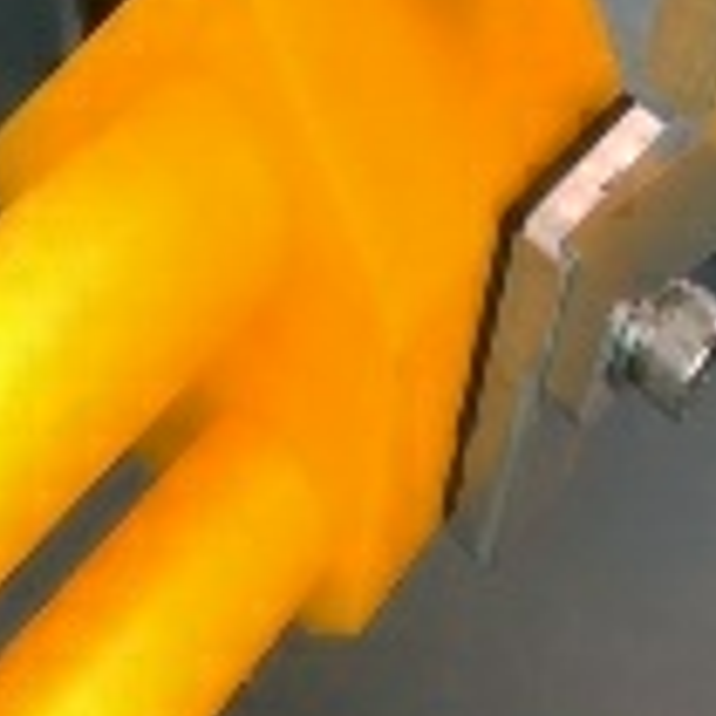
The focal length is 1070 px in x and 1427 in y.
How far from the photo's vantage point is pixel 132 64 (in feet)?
0.377

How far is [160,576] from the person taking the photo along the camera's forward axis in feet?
0.370

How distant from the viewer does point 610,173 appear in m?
0.118

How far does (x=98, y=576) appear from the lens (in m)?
0.113

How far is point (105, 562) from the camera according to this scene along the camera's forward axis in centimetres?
11.4

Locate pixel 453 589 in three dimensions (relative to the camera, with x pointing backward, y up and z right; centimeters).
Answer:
(-24.8, -4.0, 2.2)

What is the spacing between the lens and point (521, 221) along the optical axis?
11.7cm

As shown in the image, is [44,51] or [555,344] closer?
[555,344]

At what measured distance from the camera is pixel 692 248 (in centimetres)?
11.4

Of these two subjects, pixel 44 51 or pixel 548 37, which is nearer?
pixel 548 37

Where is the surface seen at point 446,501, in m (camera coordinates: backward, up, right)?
(-0.138, -0.014, 0.011)

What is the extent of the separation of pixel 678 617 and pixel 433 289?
161 millimetres

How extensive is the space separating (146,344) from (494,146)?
4.2 cm

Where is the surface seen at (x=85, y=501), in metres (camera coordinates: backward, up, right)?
(-0.252, -0.026, -0.066)

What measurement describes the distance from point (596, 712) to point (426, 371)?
139 mm

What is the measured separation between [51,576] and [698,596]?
0.492 feet

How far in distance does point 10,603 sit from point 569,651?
5.01 inches

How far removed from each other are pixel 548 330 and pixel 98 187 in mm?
48

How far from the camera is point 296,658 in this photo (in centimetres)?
23.6

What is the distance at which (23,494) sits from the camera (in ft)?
0.306

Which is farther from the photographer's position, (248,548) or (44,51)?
(44,51)
